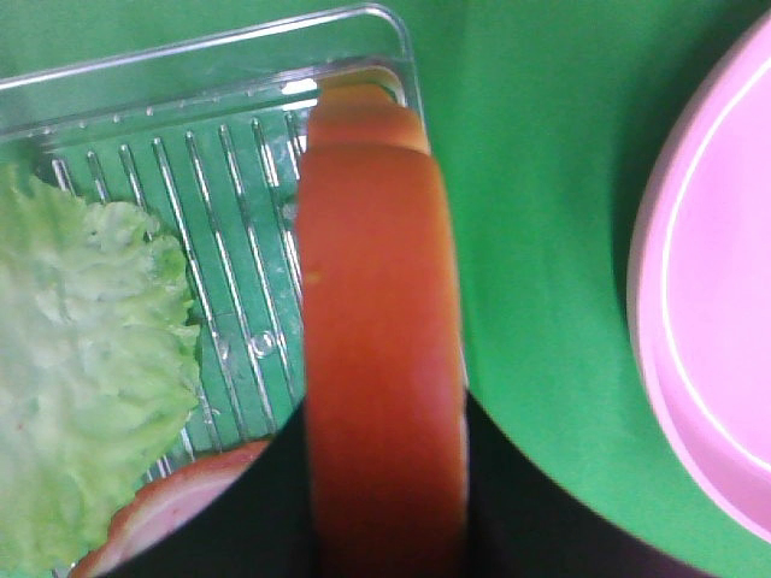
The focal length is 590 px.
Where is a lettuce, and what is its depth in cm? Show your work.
Pixel: (100, 367)
Edge pixels: (99, 205), (99, 543)
Size in pixels = 543 − 205 = 338 px
Real size ≈ 10.8 cm
Depth = focal length × real size / size in pixels = 590 × 10.8 / 338 = 18.9 cm
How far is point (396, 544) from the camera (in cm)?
6.6
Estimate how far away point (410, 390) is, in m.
0.065
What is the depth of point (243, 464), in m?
0.222
